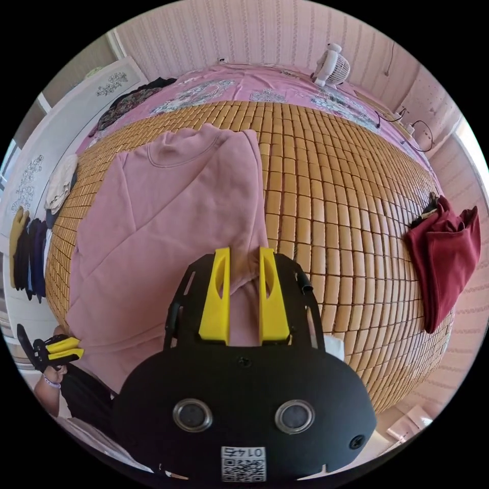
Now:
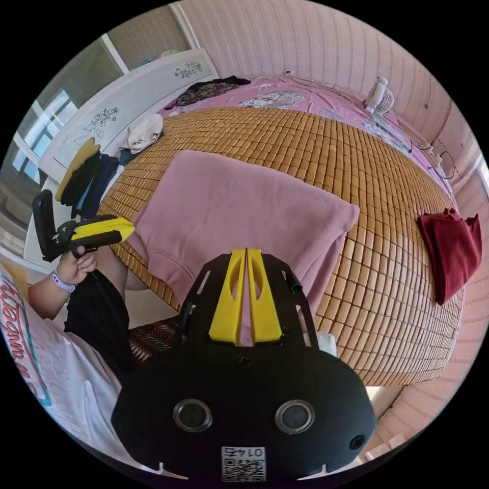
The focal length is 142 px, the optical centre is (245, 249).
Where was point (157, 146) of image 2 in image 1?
[72, 197]
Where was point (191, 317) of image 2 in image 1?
on the gripper
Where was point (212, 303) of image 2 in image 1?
on the gripper
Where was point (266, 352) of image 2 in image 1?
on the gripper
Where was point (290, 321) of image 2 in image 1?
on the gripper
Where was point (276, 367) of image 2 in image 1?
on the gripper
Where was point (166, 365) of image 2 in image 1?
on the gripper
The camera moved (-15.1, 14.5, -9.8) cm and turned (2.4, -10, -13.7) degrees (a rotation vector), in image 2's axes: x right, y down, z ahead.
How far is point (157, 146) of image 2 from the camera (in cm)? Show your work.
In image 1: (72, 197)
Lens distortion: too large to triangulate
Depth by eye ≈ 47.4 cm
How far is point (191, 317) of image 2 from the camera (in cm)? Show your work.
In image 1: it moves with the camera, so can't triangulate
Depth by eye ≈ 6.6 cm
